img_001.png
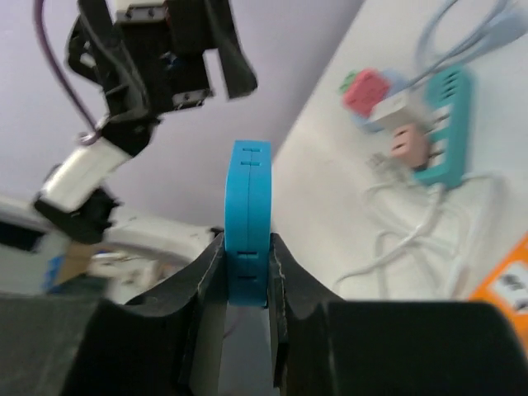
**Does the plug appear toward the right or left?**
Right

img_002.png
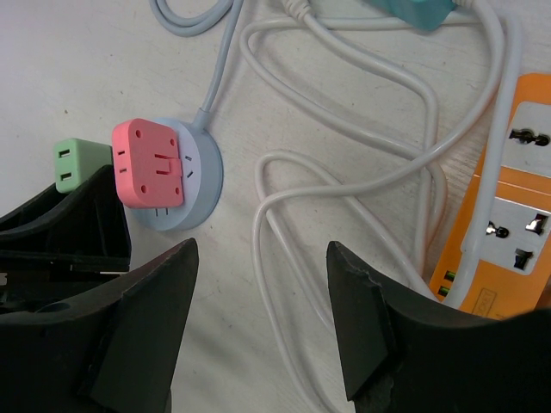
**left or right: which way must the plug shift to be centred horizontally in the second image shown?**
Right

